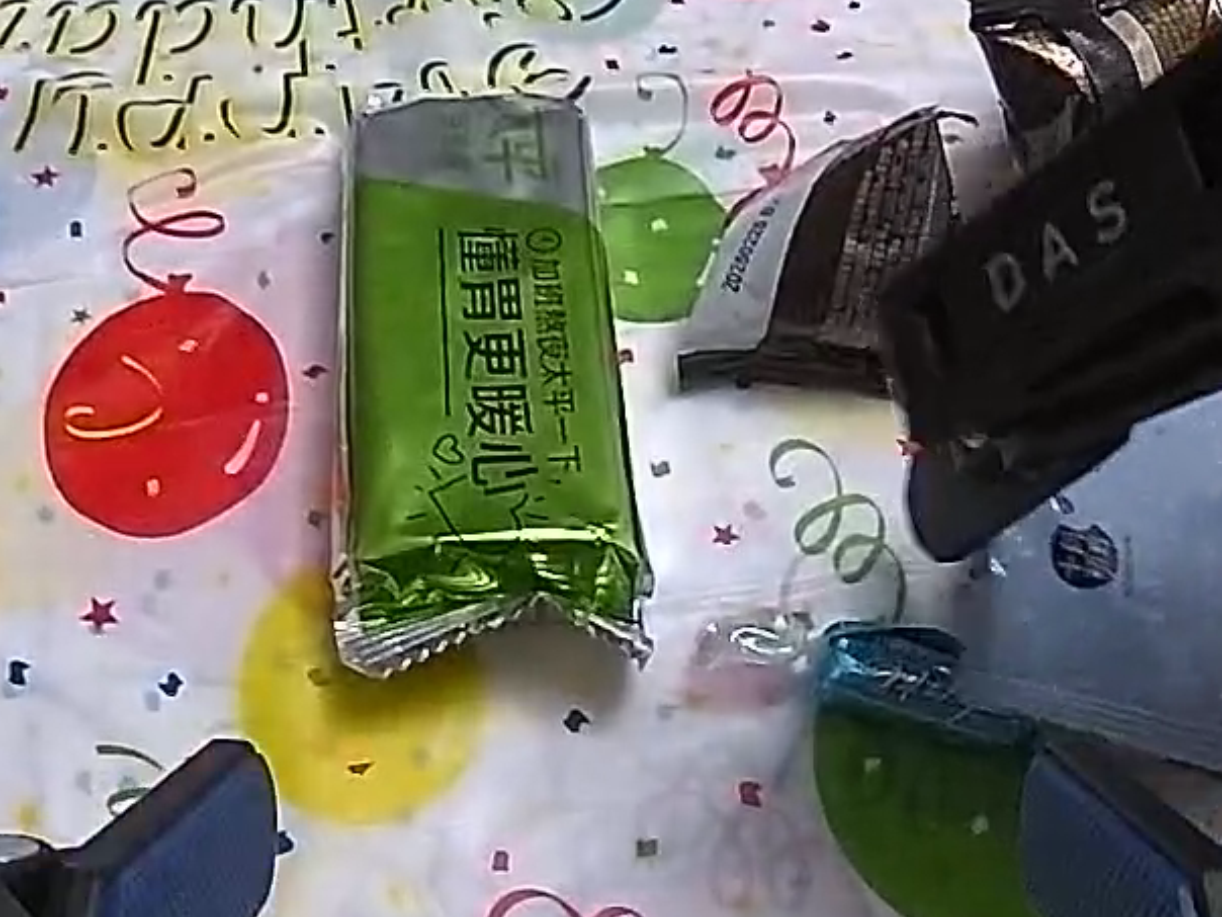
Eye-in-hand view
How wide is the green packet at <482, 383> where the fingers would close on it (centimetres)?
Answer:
4.4
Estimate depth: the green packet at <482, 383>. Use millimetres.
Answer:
241
